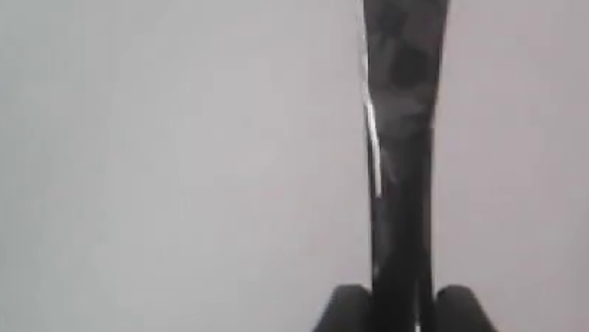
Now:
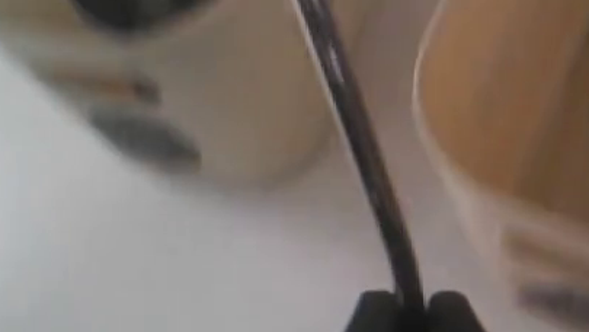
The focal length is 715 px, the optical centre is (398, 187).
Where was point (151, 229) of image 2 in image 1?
out of view
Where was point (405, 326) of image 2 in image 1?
on the gripper
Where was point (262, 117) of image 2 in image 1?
out of view
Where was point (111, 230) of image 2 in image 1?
out of view
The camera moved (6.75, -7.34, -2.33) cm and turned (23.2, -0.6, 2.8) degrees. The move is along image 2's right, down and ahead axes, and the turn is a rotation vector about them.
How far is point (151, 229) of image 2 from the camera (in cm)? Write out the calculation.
In image 1: out of view, so can't triangulate
Depth by eye ≈ 49.0 cm
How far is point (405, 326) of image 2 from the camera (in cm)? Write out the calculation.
In image 1: it moves with the camera, so can't triangulate
Depth by eye ≈ 10.3 cm
